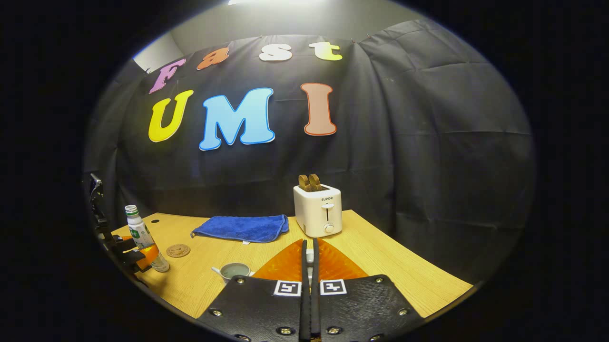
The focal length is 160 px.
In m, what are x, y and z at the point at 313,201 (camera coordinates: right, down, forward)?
(0.025, 0.088, 0.448)

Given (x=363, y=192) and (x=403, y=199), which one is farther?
(x=363, y=192)

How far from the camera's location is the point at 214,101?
0.597 meters

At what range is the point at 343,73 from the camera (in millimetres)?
705

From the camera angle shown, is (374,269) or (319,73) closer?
(374,269)

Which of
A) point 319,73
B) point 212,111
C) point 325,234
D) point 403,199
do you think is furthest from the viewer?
point 319,73

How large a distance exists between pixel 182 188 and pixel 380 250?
915mm

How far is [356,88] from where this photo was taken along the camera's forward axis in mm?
705

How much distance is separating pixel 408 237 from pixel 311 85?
0.959 m

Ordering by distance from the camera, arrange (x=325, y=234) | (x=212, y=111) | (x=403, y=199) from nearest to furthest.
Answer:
(x=325, y=234) < (x=403, y=199) < (x=212, y=111)

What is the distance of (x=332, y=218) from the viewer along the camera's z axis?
46.2cm

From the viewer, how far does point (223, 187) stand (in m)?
0.650

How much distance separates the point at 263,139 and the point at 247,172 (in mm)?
184

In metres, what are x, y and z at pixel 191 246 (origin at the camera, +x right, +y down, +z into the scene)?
(-0.395, 0.281, 0.360)

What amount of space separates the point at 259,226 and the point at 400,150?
672 mm

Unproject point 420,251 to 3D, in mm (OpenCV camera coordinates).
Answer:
(492, 367, 425)

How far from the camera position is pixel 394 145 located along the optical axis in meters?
0.586

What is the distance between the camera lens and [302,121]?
2.258 ft

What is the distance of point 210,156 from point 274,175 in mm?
335

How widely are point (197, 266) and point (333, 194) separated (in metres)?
0.482

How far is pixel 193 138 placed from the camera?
59.8 centimetres

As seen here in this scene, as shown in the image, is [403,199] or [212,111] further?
[212,111]

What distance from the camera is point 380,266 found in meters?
0.265
